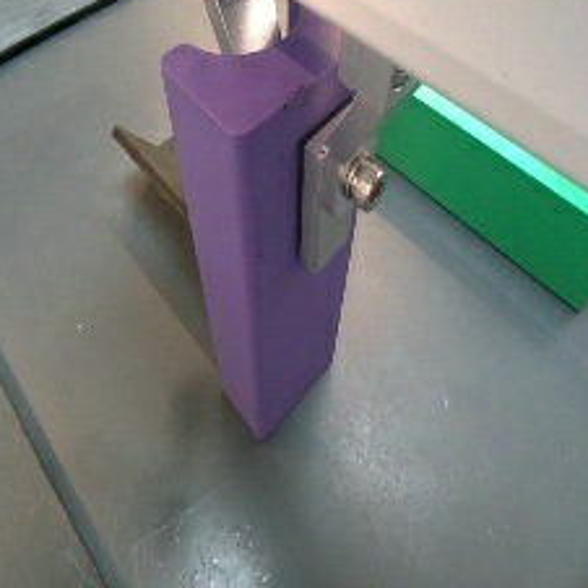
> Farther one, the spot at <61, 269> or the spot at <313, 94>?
spot at <61, 269>
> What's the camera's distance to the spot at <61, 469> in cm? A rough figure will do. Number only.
20
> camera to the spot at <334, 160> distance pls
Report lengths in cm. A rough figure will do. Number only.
12
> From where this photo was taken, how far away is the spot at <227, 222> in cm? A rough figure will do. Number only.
13
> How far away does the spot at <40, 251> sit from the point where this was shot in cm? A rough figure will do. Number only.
26
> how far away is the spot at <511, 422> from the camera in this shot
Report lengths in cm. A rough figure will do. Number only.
23
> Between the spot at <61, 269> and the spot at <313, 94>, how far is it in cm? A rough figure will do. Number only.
21
